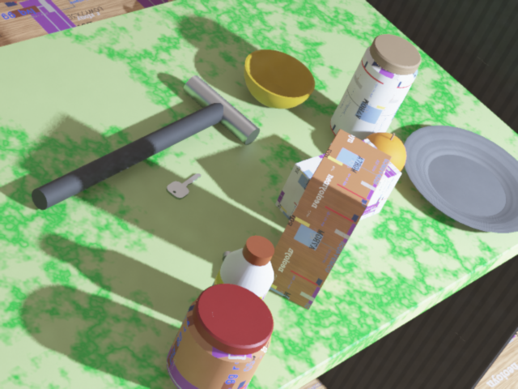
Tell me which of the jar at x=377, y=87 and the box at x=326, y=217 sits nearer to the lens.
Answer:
The box.
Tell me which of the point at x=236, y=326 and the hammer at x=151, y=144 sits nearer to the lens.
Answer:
The point at x=236, y=326.
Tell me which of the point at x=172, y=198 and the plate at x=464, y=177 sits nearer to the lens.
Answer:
The point at x=172, y=198.
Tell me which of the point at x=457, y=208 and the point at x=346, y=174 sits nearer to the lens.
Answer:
The point at x=346, y=174.
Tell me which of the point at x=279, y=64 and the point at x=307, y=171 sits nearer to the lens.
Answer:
The point at x=307, y=171.
